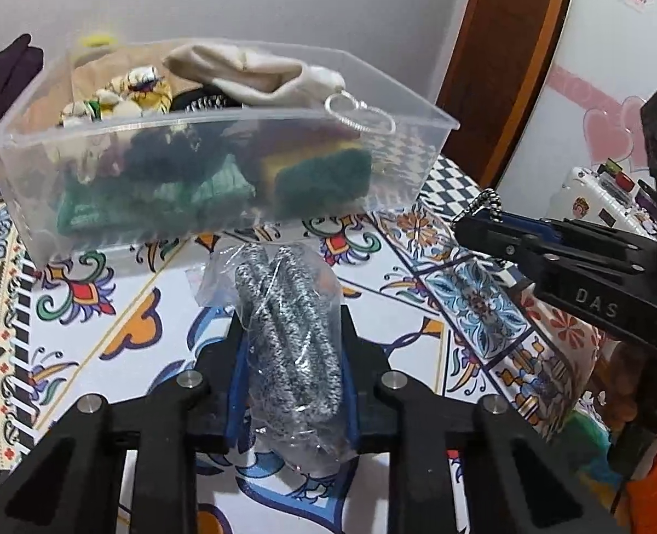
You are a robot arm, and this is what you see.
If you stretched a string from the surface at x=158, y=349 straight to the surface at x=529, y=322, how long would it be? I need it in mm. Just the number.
220
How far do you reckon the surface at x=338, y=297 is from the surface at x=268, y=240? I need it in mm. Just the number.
82
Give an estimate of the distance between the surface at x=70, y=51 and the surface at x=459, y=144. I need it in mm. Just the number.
2332
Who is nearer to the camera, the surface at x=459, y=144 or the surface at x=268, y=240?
surface at x=268, y=240
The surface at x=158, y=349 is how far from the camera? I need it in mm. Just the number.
127
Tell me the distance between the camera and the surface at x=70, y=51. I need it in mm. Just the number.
158
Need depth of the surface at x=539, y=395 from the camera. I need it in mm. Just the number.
157
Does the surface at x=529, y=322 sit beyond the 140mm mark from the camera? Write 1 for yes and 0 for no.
1
